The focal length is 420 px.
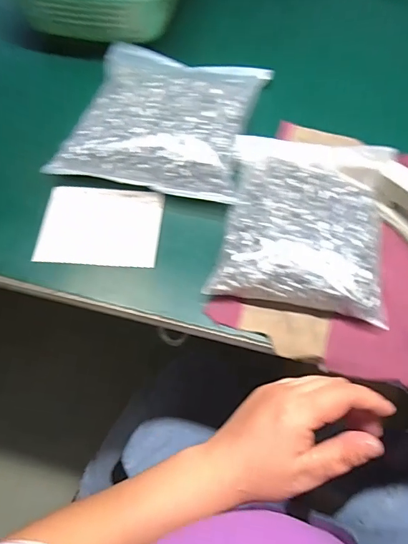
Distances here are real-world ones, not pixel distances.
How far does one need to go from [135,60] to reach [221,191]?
22.8 cm

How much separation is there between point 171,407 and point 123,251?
0.46 meters

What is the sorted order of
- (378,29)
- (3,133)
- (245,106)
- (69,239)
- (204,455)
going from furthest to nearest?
(3,133) > (378,29) > (245,106) > (69,239) > (204,455)

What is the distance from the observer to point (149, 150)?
1.333ft

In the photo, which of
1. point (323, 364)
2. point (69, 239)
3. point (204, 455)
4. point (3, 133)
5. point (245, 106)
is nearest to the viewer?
point (204, 455)

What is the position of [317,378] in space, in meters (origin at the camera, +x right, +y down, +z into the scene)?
(0.082, 0.077, 0.306)

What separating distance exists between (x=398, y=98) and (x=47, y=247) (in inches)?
19.41

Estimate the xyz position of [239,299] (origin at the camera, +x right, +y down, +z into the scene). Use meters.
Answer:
(0.031, 0.024, 0.373)

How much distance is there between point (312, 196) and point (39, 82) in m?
0.93

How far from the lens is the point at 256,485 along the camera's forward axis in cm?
28.6

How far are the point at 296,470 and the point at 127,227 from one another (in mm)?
260

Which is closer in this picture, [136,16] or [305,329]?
[305,329]

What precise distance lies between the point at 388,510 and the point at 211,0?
0.68 metres

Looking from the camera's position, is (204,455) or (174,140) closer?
(204,455)

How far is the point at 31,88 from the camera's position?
1043mm

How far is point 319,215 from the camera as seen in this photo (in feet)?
1.24

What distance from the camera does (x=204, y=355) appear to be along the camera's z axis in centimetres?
79.9

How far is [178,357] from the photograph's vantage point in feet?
2.60

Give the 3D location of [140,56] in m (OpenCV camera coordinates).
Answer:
(-0.078, -0.262, 0.516)

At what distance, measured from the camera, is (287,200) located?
0.39 metres

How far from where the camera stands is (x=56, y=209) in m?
0.42

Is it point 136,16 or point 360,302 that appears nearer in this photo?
point 360,302

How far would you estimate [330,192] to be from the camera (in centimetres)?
38.8
